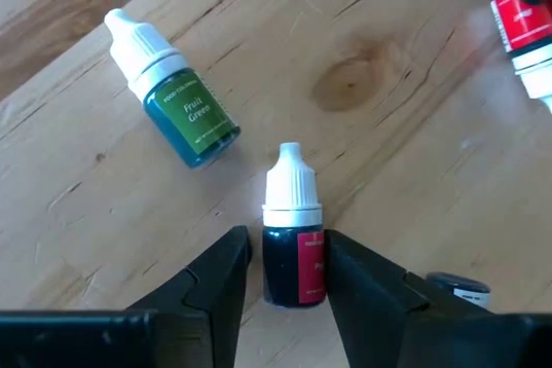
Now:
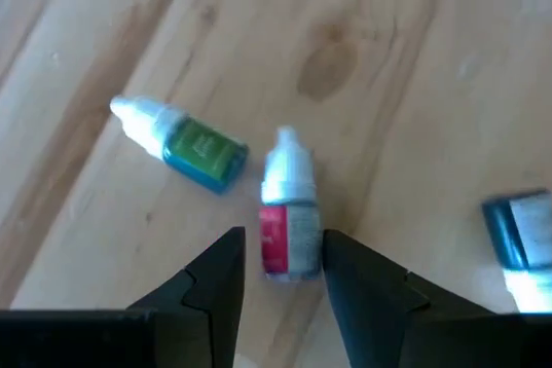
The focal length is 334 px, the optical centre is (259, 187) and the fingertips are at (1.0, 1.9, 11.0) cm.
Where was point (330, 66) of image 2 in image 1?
[351, 84]
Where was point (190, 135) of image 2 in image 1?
[187, 93]
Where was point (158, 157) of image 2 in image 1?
[138, 97]
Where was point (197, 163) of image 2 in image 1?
[183, 127]
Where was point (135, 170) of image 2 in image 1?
[103, 98]
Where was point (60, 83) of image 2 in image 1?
out of view
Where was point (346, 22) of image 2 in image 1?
[385, 46]
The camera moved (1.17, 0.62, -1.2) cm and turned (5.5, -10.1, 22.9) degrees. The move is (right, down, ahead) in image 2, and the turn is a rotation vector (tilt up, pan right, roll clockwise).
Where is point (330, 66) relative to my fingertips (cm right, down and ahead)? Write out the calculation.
Same point in image 1: (351, 84)
Lens distortion: small
With the camera's turn undone = (351, 84) rotated by (-5.5, 10.1, -22.9) degrees = (369, 73)
Shift in x = 369 − 330 = 39 px
Pixels from centre = 369 − 259 = 110 px
Depth = (focal length × move right − pixels from centre × move ahead) ÷ shift = (334 × 1.17 − 110 × (-1.2)) ÷ 39 = (390.78 − (-132)) ÷ 39 = 522.78 ÷ 39 = 13.4 cm
Right of the camera = (x − centre x) × depth ÷ focal length = (330 − 259) × 13.4 ÷ 334 = 2.8 cm
Down from the camera = (y − centre y) × depth ÷ focal length = (66 − 187) × 13.4 ÷ 334 = -4.9 cm
From the fingertips = (right, down, depth) − fingertips = (2.8, -4.9, 13.4) − (1.0, 1.9, 11.0) = (1.8, -6.8, 2.4) cm
Would the fingertips close on that exact spot? no
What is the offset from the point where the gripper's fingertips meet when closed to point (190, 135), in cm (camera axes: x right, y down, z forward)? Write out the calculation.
Same point in image 1: (187, 93)
Lens distortion: small
With the camera's turn undone = (187, 93) rotated by (-5.5, 10.1, -22.9) degrees = (223, 150)
Shift in x = 223 − 190 = 33 px
Pixels from centre = 223 − 259 = -36 px
Depth = (focal length × move right − pixels from centre × move ahead) ÷ shift = (334 × 1.17 − (-36) × (-1.2)) ÷ 33 = (390.78 − 43.2) ÷ 33 = 347.58 ÷ 33 = 10.5 cm
Right of the camera = (x − centre x) × depth ÷ focal length = (190 − 259) × 10.5 ÷ 334 = -2.2 cm
Down from the camera = (y − centre y) × depth ÷ focal length = (135 − 187) × 10.5 ÷ 334 = -1.6 cm
From the fingertips = (right, down, depth) − fingertips = (-2.2, -1.6, 10.5) − (1.0, 1.9, 11.0) = (-3.2, -3.5, -0.5) cm
Would the fingertips close on that exact spot? no
